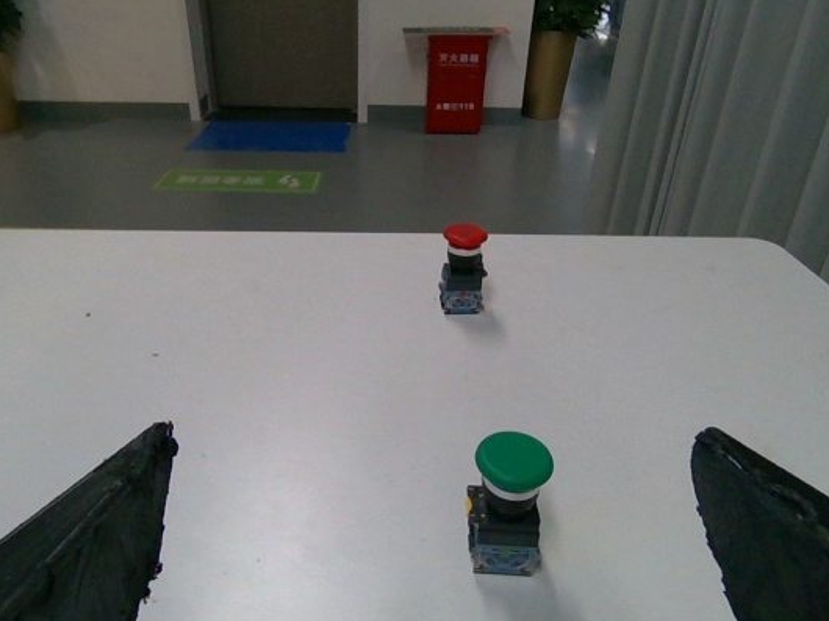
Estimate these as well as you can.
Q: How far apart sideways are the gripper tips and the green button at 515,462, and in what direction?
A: Right 6.0cm
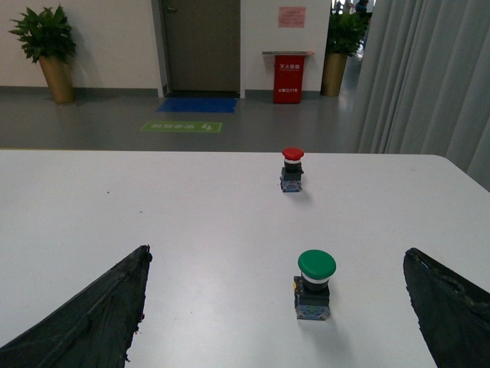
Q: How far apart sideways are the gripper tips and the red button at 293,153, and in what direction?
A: Right 7.3cm
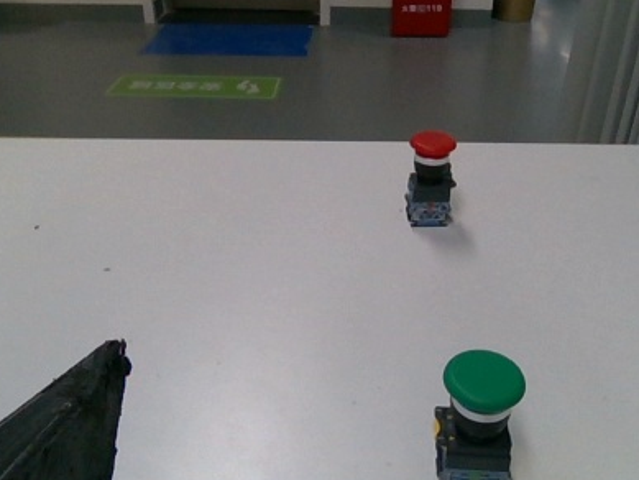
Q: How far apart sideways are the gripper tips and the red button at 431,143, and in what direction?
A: Right 7.1cm
